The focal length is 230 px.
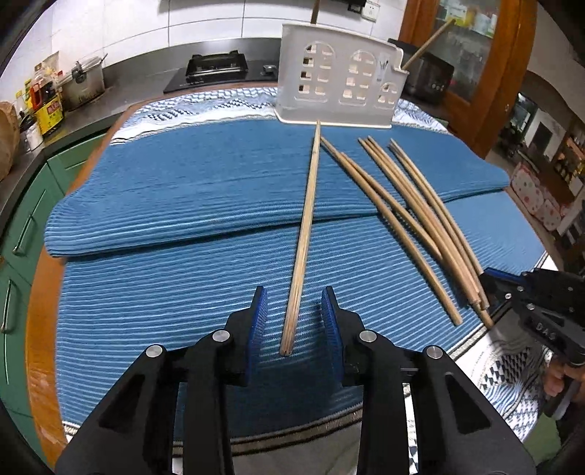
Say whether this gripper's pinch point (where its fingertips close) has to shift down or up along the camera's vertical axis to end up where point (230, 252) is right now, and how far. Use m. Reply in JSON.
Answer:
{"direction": "up", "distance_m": 0.023}

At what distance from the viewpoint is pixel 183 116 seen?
276mm

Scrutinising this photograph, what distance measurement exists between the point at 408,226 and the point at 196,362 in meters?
0.197

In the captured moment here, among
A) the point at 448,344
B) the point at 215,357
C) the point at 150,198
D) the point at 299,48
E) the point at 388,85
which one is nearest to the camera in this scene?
the point at 215,357

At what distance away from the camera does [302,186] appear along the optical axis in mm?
194

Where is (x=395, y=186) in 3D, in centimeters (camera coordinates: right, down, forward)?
(10.5, -5.2, 21.6)

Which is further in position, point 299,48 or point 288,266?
point 299,48

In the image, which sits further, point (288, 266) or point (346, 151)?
point (346, 151)

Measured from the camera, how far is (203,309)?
0.129 m

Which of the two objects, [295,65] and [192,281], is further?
[295,65]

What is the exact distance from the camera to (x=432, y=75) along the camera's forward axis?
1.955 feet

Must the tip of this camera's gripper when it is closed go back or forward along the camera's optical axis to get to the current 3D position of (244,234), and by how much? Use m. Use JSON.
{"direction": "forward", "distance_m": 0.037}

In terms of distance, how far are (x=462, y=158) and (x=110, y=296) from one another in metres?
0.517

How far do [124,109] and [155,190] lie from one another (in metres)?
0.485

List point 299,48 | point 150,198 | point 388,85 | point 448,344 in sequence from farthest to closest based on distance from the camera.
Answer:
point 388,85 → point 299,48 → point 150,198 → point 448,344

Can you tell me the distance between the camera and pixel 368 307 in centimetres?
14.3

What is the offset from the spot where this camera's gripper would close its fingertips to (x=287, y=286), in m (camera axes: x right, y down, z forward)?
(-0.004, -0.002, 0.016)

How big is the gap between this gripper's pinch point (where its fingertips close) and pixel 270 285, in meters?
0.022

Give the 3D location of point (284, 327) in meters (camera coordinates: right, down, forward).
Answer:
(-0.006, 0.053, 0.124)

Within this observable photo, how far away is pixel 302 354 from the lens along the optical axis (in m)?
0.120

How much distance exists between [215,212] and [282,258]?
0.060m

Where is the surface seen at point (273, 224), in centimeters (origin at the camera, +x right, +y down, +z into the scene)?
(-1.6, -0.9, 17.1)

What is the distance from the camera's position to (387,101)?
27.9 cm

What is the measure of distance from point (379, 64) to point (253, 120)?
0.193 metres

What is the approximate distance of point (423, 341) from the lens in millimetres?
129

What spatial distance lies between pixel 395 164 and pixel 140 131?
350mm

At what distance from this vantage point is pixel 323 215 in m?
0.178
